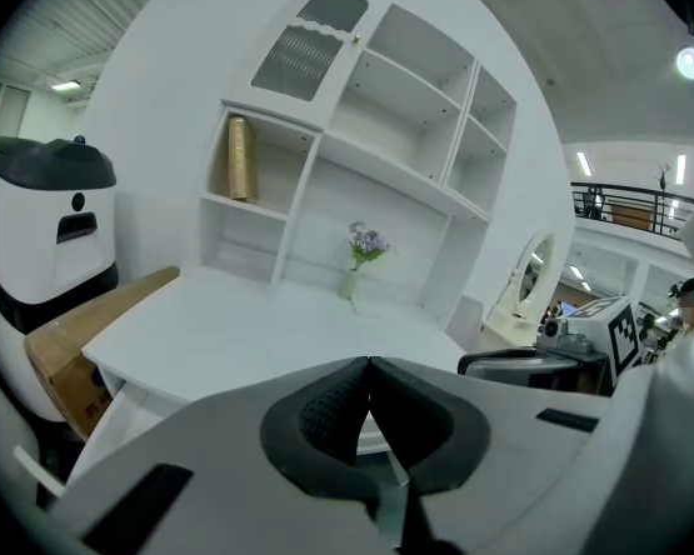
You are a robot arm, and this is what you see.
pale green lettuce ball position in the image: Can't see any pale green lettuce ball
white open-shelf hutch (x, y): (378, 113)
camera depth of the spot at (316, 385) (inches): 3.1
the spot at (305, 275) or the spot at (319, 319) in front: spot at (319, 319)
